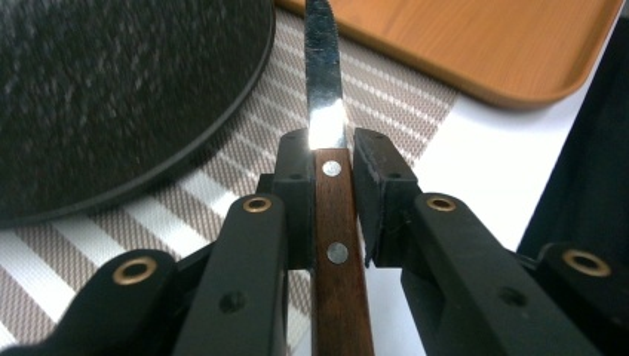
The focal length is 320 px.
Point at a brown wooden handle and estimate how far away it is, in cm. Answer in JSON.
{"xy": [341, 325], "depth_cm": 7.8}
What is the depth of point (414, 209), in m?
0.076
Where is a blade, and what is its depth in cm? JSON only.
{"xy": [324, 89], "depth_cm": 11.6}
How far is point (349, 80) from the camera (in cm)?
17.6
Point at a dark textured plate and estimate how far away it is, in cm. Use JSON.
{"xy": [129, 74], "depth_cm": 16.6}
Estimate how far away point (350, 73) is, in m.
0.178
